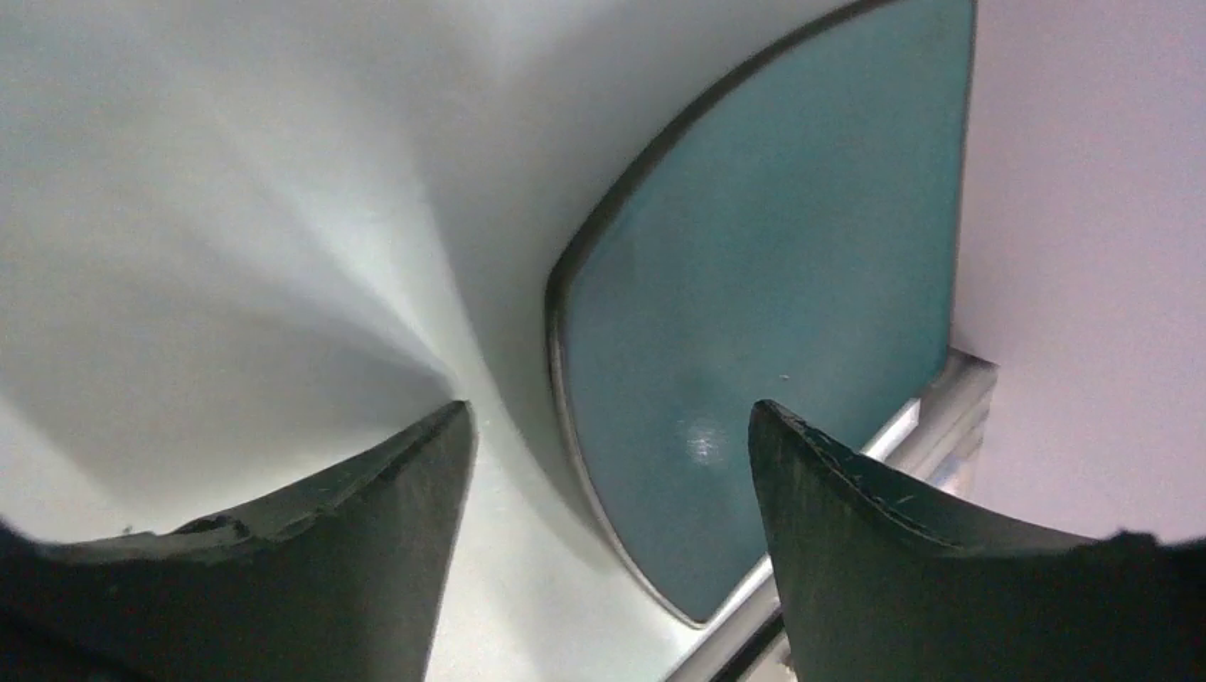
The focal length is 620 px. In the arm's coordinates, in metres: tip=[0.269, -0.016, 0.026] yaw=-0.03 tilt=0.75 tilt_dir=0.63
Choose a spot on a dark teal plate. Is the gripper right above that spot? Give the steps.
Dark teal plate: pixel (751, 283)
Going straight down, the gripper lands at: (579, 396)
Offset right in the image ≈ 0.065 m
Offset up in the image ≈ 0.015 m
Image right, in the arm's axes = (cos(yaw), sin(yaw)) = (cos(-0.03), sin(-0.03)) = (1.000, -0.030)
Image up, in the arm's axes = (-sin(yaw), cos(yaw)) = (0.030, 1.000)
Move = offset right × image right + offset up × image up = 0.065 × (1.000, -0.030) + 0.015 × (0.030, 1.000) = (0.065, 0.013) m
Target = tip + move = (0.269, -0.016) + (0.065, 0.013) = (0.334, -0.003) m
Distance to move = √(0.065² + 0.013²) = 0.066 m
Lined up (within 0.02 m)? 0.066 ≥ 0.02, so no
